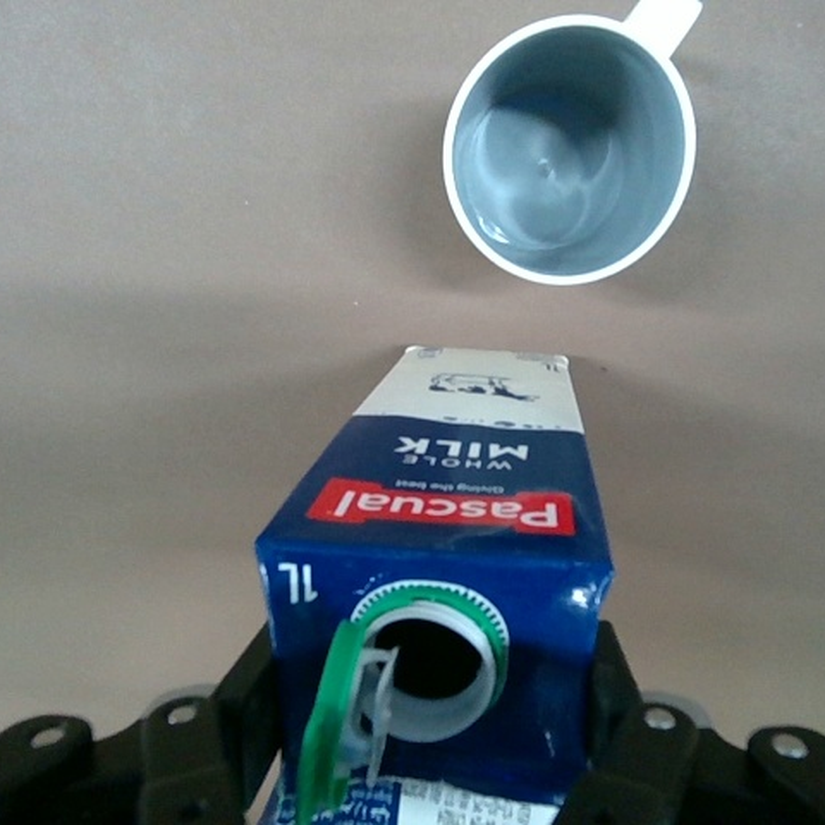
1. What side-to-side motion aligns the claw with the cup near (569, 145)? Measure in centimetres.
Right: 4.9 cm
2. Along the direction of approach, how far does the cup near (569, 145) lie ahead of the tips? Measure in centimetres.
~14.7 cm
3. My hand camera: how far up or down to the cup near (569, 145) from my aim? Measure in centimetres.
Up: 17.2 cm
